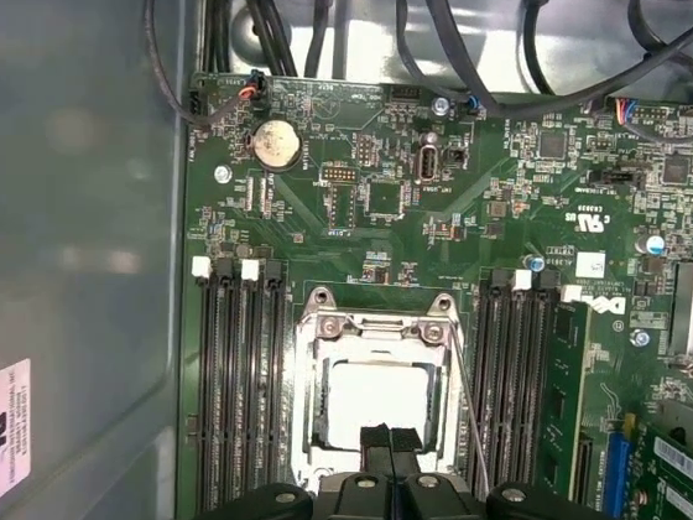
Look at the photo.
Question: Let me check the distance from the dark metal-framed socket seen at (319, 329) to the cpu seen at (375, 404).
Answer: roughly 4.2 cm

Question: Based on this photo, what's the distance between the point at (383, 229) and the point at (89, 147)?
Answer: roughly 12.2 cm

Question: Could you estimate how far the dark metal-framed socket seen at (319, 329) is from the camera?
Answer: roughly 22.2 cm

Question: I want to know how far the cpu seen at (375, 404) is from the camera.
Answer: roughly 22.1 cm

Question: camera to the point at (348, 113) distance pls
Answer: roughly 22.0 cm

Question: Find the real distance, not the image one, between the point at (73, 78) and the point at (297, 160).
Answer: roughly 10.2 cm

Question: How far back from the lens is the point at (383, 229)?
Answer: roughly 22.3 cm

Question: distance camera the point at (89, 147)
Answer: roughly 14.5 cm

